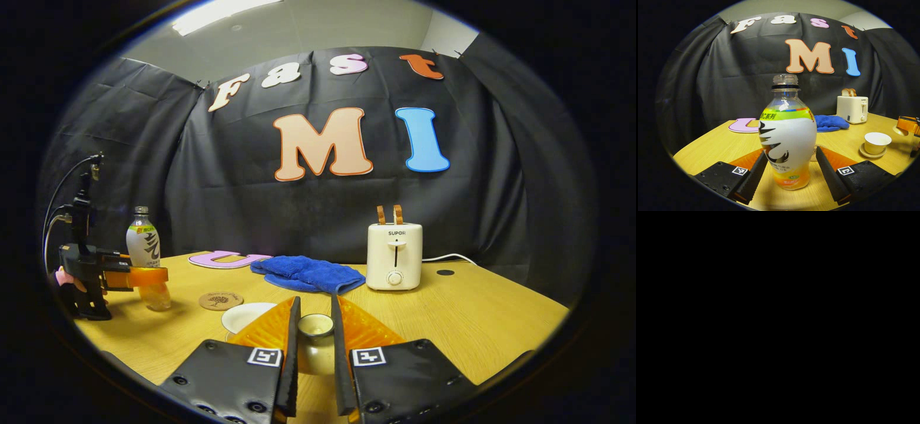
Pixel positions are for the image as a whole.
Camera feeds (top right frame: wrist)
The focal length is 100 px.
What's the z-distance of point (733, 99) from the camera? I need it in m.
0.617
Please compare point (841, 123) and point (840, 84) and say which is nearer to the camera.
point (841, 123)
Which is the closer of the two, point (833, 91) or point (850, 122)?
point (850, 122)
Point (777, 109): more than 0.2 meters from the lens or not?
no
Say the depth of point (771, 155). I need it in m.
0.095
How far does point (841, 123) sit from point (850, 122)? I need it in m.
0.095
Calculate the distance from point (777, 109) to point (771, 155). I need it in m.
0.061
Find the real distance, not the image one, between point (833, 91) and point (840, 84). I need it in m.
0.085
